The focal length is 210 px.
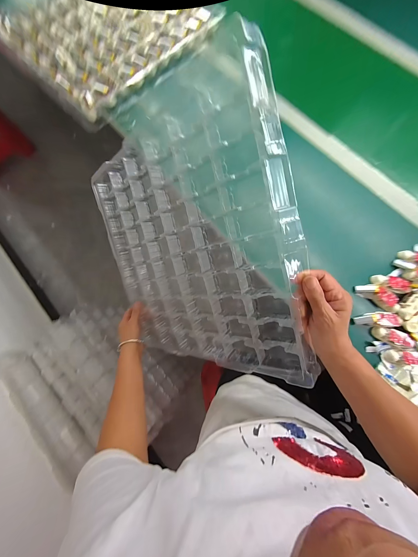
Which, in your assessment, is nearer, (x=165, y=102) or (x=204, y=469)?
(x=204, y=469)

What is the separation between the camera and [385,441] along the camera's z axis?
27.9 centimetres

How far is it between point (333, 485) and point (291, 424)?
0.08 metres

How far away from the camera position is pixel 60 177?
1392 mm

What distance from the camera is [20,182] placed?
4.262 feet

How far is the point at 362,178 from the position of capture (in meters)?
0.45

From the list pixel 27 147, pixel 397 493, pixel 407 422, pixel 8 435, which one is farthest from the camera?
pixel 27 147

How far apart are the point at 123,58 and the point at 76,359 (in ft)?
2.68

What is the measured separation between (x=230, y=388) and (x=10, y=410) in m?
0.65

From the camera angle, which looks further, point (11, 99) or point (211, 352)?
point (11, 99)

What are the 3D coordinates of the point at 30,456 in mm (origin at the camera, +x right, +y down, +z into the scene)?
(-529, 528, 628)

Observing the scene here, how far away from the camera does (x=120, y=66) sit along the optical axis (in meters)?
0.51

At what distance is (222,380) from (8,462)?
2.061 ft

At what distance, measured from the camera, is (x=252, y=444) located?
253 mm

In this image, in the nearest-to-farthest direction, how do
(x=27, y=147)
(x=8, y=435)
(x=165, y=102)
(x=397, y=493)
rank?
(x=397, y=493), (x=165, y=102), (x=8, y=435), (x=27, y=147)

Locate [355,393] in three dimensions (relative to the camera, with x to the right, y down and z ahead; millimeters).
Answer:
(203, 159, 293)

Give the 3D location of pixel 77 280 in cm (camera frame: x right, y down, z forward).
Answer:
(-74.1, 1.0, 118.9)

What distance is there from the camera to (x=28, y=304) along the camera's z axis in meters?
0.98

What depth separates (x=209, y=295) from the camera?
1.255ft

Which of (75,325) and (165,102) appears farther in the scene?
(75,325)

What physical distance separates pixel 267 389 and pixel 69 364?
0.57m

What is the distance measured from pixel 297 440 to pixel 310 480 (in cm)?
4.8

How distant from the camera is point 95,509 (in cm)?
19.8
